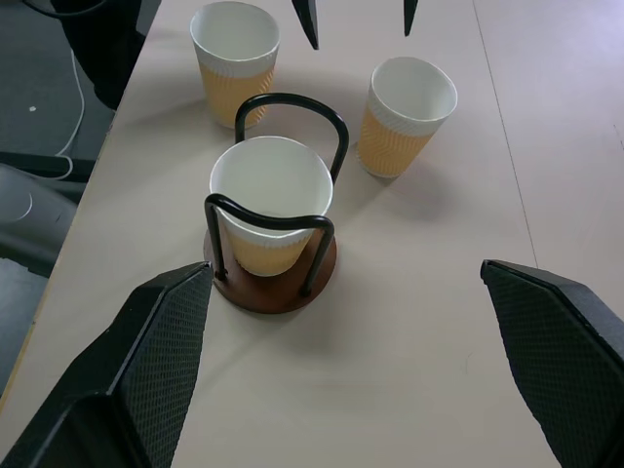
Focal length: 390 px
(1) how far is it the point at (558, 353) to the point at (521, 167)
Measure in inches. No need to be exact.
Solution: 15 in.
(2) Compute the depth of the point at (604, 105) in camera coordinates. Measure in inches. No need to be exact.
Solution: 18 in.
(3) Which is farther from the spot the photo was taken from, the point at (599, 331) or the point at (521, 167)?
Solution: The point at (521, 167).
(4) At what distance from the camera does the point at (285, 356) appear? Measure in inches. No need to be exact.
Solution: 11 in.
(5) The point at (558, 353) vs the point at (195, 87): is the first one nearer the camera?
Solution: Yes.
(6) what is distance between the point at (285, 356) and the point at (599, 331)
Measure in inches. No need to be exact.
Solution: 9 in.
